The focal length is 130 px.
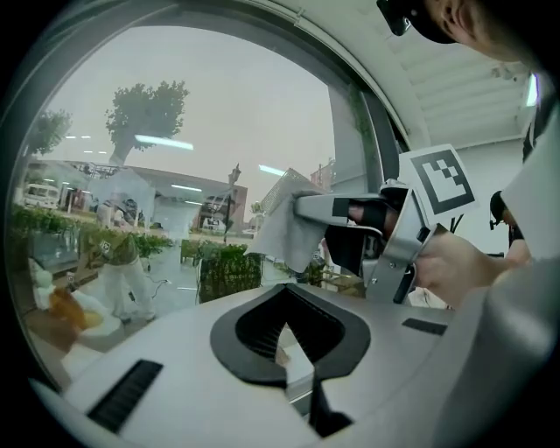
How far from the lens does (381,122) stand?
0.68 m

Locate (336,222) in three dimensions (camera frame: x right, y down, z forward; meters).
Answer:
(0.058, 0.002, 0.134)

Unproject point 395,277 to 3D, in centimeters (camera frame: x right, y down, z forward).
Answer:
(10.4, 5.2, 9.4)

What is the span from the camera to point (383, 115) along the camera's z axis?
669 millimetres

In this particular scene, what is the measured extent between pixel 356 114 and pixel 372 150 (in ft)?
1.37

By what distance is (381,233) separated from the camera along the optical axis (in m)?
0.11

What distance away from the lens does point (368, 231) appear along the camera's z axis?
0.12 metres

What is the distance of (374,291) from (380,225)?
0.218ft

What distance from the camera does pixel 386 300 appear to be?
0.312 feet

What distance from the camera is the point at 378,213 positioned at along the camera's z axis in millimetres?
112

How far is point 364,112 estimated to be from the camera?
2.531 ft

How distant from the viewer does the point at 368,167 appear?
2.491 ft

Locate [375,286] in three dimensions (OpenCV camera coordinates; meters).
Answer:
(0.092, 0.065, 0.106)

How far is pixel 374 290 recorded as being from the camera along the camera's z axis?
0.11 m
